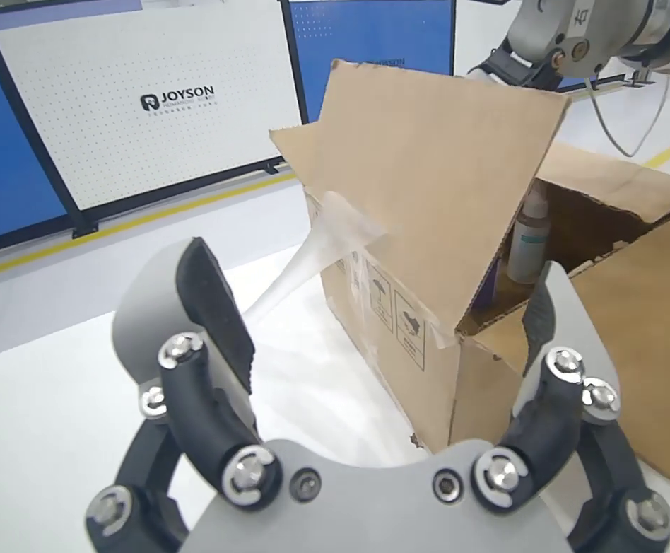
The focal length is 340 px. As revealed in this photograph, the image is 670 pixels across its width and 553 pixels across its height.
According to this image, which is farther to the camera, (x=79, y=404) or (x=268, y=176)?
(x=268, y=176)

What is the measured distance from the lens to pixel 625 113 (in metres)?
2.812

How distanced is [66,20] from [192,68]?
0.598 m

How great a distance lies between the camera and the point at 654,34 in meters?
0.148

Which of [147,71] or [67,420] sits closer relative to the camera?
[67,420]

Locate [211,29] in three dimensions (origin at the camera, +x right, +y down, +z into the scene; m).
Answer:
(-0.727, -1.428, 1.892)

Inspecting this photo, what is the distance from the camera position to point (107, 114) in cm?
187.8

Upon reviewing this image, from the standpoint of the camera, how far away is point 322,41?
220.3 cm

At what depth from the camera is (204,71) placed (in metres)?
1.987

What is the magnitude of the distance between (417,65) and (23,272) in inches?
116.05

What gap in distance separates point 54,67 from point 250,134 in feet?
3.442

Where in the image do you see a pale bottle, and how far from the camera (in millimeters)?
(531,242), 348 millimeters

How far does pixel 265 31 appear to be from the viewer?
2.018 meters

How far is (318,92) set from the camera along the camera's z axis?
238.1 cm

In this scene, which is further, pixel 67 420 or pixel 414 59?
pixel 414 59

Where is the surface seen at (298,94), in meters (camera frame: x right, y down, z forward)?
(-0.264, -1.285, 2.320)

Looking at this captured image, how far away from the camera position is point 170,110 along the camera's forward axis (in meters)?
2.017

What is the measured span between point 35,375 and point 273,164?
2.306 metres
